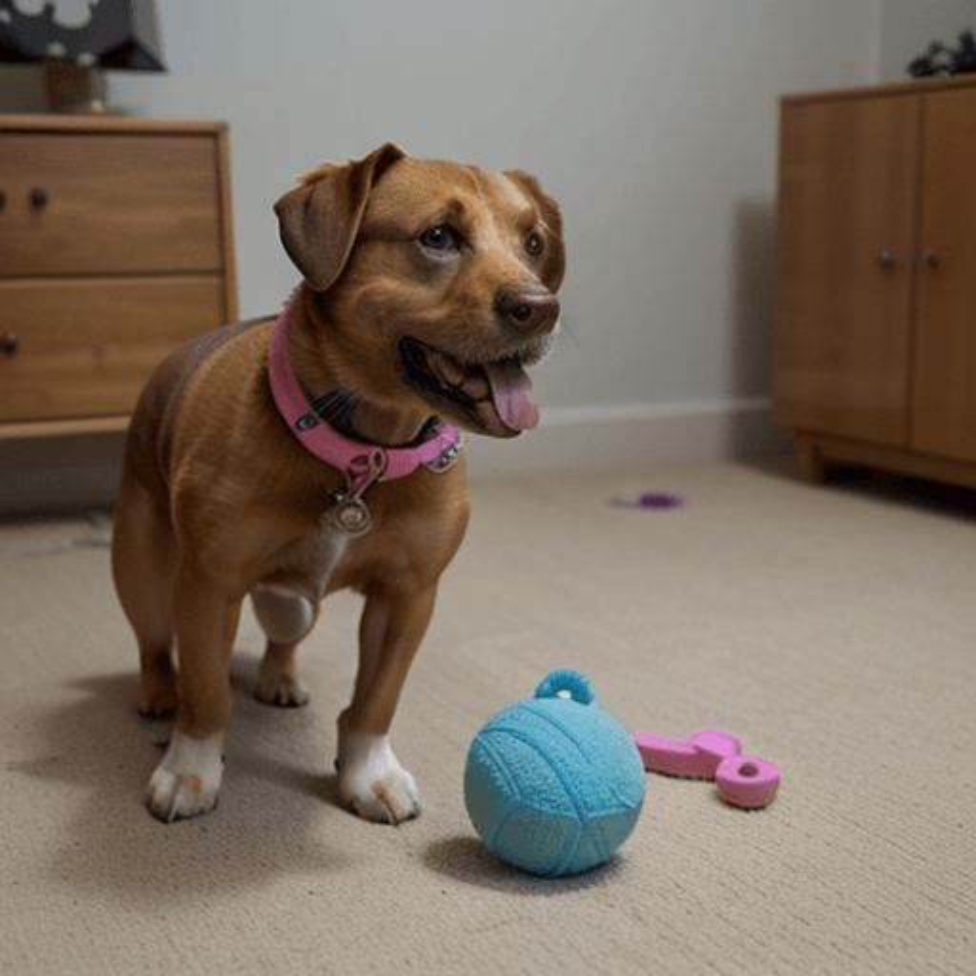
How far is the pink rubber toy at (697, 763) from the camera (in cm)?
129.6
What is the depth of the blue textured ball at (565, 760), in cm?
105.3
